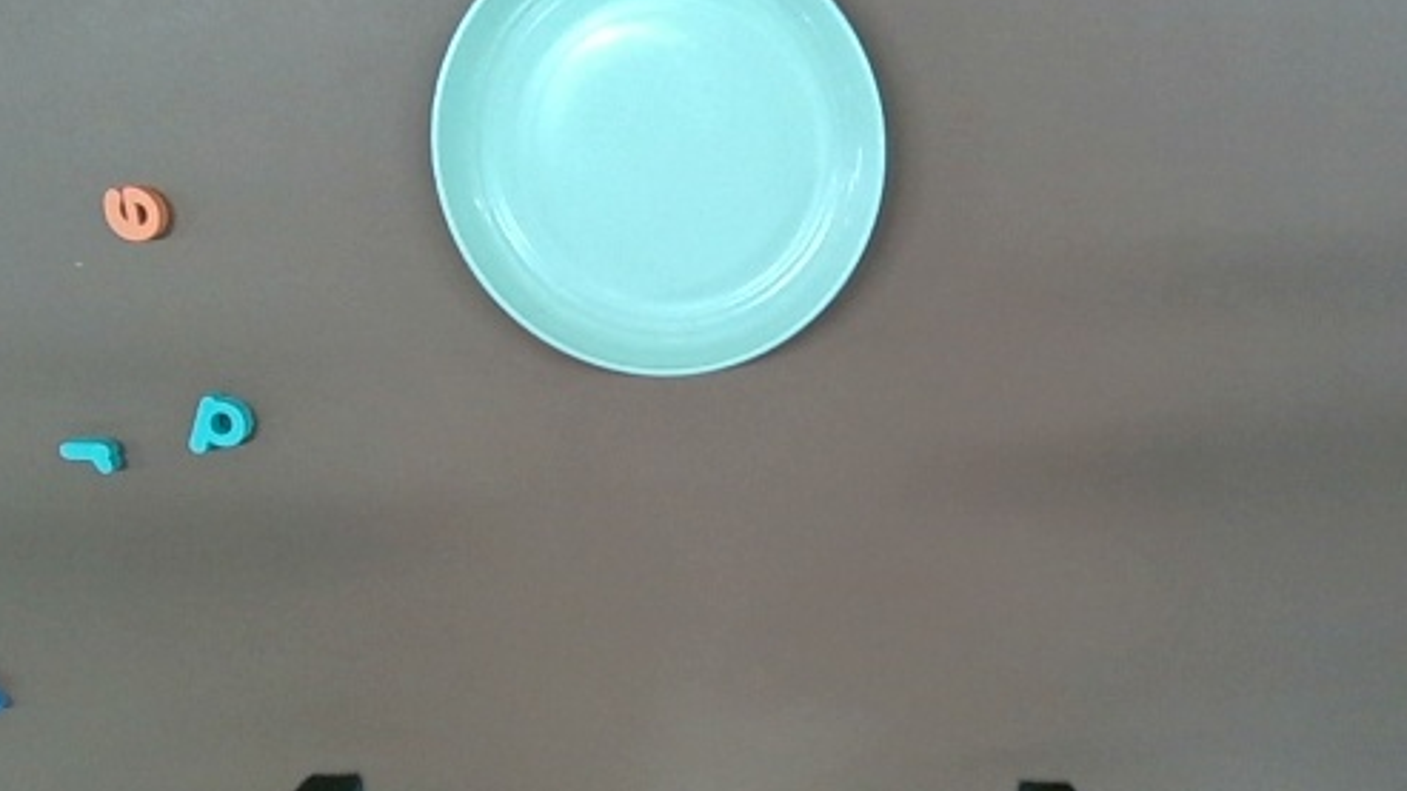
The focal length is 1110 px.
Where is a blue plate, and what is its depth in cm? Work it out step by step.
Location: (657, 112)
Endpoints: (432, 144), (883, 144)
Apparent span = 883 - 432 = 451 px
True span: about 19.7 cm
Depth = focal length * true span / apparent span = 1110 * 19.7 / 451 = 48.5 cm
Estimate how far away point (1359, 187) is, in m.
0.504
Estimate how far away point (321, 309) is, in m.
0.531
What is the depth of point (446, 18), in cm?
48.9
